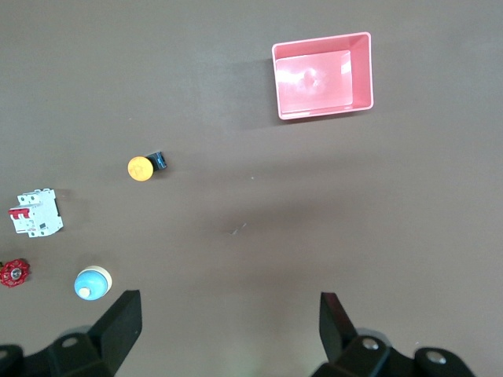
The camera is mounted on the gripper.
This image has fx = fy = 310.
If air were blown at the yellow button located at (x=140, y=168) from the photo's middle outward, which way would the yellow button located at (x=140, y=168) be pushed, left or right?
left
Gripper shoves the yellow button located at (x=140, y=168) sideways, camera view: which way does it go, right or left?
left
